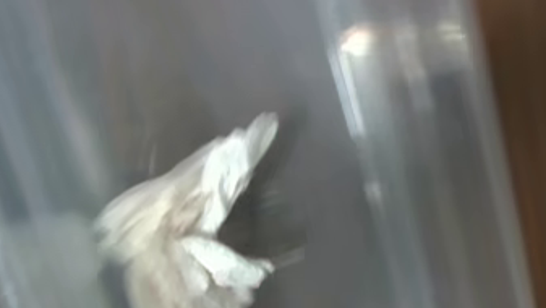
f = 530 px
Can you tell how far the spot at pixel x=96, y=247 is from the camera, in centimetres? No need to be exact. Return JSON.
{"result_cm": 23}
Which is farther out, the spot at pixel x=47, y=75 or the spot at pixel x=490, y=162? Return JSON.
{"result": "spot at pixel x=490, y=162"}
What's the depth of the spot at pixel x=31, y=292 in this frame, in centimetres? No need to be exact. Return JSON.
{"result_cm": 22}
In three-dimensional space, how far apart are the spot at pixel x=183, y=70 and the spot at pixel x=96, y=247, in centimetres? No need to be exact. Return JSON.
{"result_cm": 8}
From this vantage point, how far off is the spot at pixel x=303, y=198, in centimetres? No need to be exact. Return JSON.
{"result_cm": 24}
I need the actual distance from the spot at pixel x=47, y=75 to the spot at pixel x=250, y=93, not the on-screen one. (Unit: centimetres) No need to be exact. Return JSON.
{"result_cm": 8}
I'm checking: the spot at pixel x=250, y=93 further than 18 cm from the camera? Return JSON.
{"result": true}
